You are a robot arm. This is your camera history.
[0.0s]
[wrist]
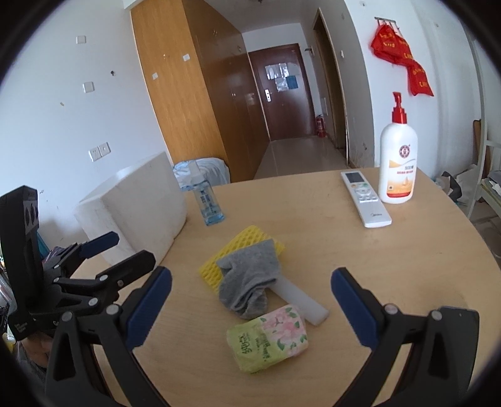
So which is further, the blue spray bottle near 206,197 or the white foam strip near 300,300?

That's the blue spray bottle.

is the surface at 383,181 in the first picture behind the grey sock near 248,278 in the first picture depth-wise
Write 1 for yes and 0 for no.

1

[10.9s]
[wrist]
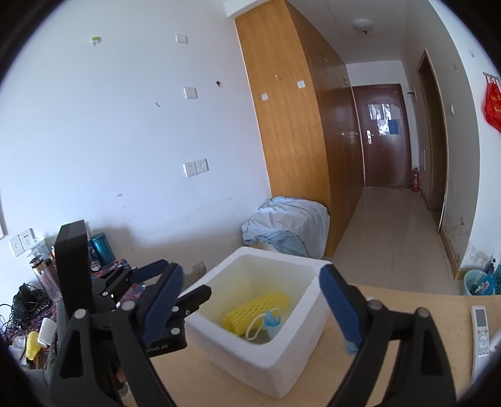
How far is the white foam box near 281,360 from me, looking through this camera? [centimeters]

The camera is 14.7 centimetres from the white foam box near 281,360.

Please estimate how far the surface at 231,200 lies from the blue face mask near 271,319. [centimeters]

Roughly 125.0 centimetres.

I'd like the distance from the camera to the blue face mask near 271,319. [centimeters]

It's 23.0 centimetres away.

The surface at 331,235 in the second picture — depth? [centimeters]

Maybe 160.0 centimetres.

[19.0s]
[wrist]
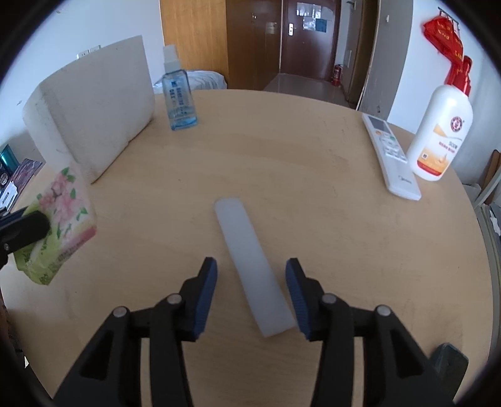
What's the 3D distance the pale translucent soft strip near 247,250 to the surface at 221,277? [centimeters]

Looks like 2.6 centimetres.

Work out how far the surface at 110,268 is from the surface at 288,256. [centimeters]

Just about 14.8 centimetres.

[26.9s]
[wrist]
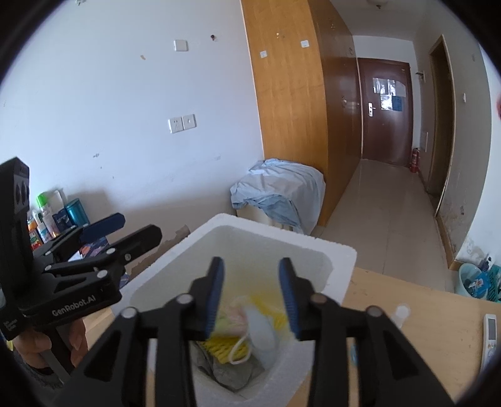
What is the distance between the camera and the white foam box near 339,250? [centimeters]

It's roughly 16.4 centimetres from the lens.

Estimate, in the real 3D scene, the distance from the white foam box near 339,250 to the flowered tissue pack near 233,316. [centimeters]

I get 14.6 centimetres.

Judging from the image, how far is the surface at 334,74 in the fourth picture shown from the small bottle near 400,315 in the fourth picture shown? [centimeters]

I get 173.4 centimetres.

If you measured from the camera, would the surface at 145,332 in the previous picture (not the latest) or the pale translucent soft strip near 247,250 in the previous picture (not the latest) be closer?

The surface at 145,332 in the previous picture (not the latest) is closest.

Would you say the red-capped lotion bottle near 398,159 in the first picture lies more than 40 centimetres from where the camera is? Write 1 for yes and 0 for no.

0

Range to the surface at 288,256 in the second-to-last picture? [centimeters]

The surface at 288,256 in the second-to-last picture sits about 13.4 centimetres away.

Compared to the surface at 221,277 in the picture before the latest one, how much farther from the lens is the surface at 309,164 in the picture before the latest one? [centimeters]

The gap is 6.8 centimetres.

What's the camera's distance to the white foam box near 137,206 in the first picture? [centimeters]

Roughly 27.2 centimetres.

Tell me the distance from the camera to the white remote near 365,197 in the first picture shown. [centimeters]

Roughly 29.0 centimetres from the viewpoint.

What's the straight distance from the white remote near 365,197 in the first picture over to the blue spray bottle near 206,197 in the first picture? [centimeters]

Somewhere around 28.5 centimetres.

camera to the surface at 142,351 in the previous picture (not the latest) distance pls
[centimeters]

9.1 centimetres from the camera.

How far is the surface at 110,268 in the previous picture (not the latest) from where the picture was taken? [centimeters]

The depth is 12.6 centimetres.

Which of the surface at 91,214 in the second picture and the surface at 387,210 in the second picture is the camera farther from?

That would be the surface at 387,210 in the second picture.

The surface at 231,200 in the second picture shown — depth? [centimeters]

It's roughly 144.5 centimetres from the lens.

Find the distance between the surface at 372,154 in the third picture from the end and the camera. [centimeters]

Around 303.7 centimetres.

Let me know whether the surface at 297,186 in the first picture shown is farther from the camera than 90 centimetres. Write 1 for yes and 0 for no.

0

